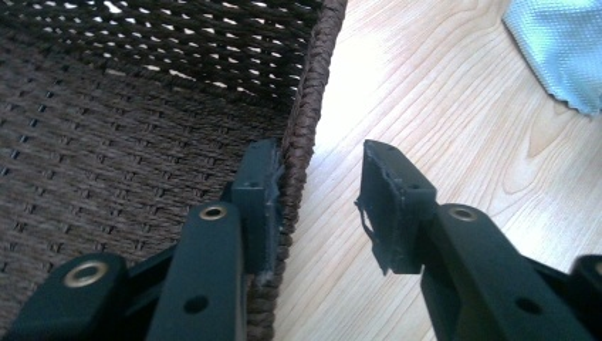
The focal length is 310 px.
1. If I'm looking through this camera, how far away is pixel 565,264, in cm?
22.9 centimetres.
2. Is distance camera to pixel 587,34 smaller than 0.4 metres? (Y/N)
Y.
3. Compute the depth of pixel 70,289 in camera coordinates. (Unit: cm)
5.5 centimetres.
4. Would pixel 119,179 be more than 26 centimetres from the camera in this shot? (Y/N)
N.
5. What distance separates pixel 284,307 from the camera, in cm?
20.0 centimetres.
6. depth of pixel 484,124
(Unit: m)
0.262 metres.
